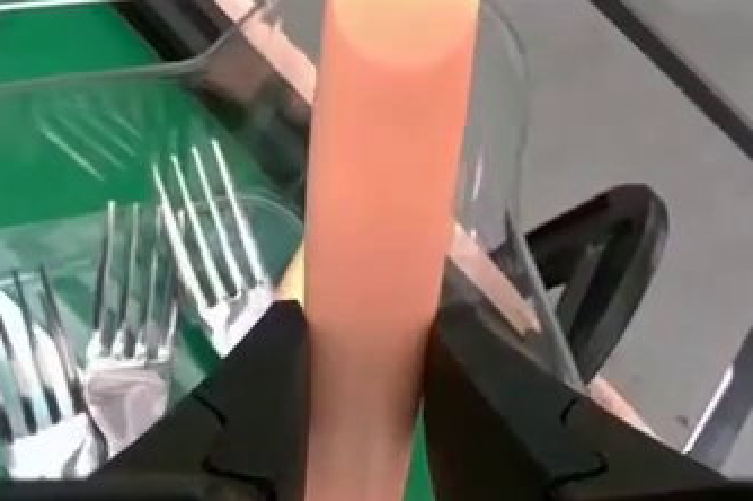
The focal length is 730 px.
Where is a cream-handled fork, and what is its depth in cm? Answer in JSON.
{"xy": [386, 188], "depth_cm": 10.1}
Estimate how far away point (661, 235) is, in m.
0.230
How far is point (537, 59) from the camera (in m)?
1.473
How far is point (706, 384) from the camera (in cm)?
131.0
